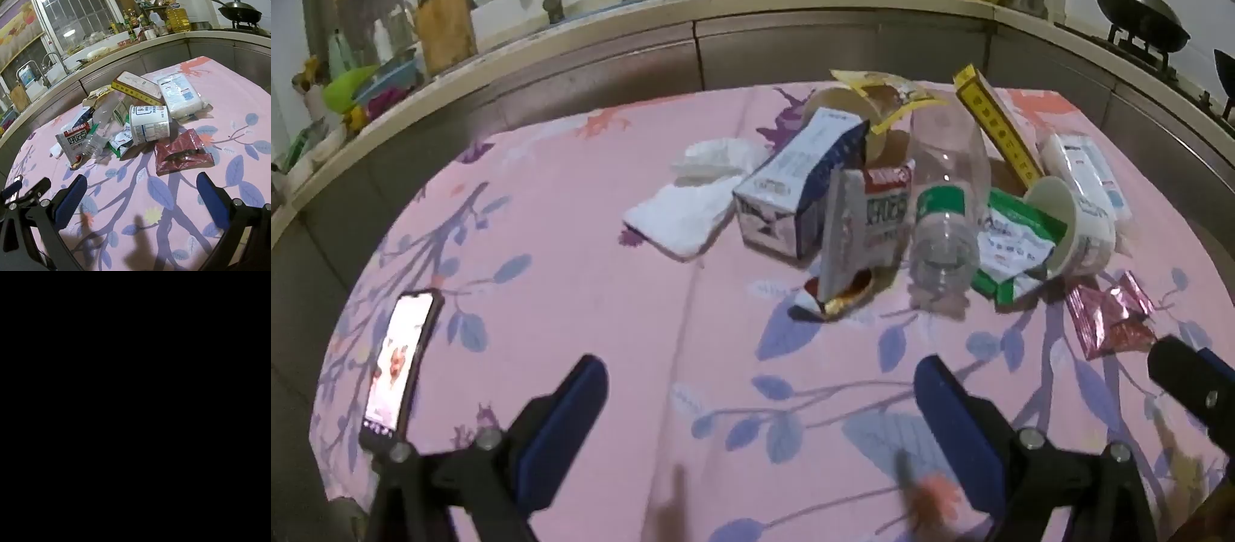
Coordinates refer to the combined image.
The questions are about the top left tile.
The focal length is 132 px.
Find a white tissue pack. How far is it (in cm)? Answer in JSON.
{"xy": [180, 94], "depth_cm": 22.4}
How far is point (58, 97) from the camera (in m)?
0.629
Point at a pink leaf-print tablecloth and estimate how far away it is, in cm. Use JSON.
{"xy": [236, 77], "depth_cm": 27.2}
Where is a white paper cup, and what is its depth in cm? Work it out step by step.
Pixel: (150, 125)
Endpoints: (129, 125), (169, 125)
Apparent size = 169 - 129 = 40 px
Real size ~ 5.8 cm
Distance = focal length * real size / apparent size = 132 * 5.8 / 40 = 19.1 cm
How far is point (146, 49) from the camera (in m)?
0.672
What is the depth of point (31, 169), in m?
0.334
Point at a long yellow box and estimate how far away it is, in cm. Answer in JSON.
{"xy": [137, 86], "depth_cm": 27.1}
